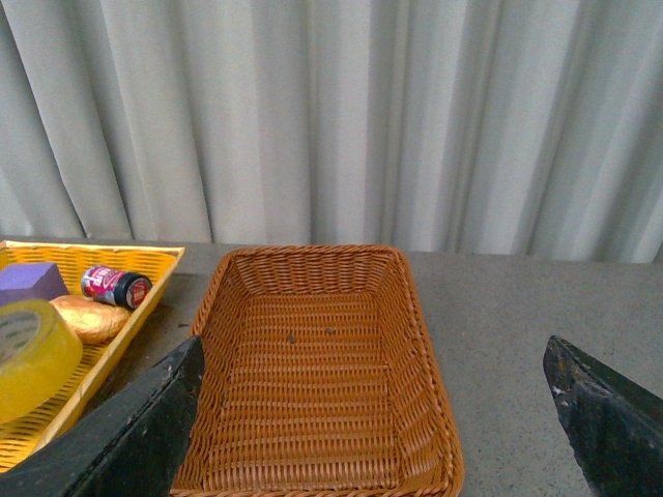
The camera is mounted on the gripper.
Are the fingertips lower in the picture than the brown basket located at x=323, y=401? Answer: No
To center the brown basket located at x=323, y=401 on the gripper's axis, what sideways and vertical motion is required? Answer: Left by 17 mm; down by 259 mm
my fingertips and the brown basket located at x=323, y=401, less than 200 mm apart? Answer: No
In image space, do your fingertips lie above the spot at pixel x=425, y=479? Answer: Yes
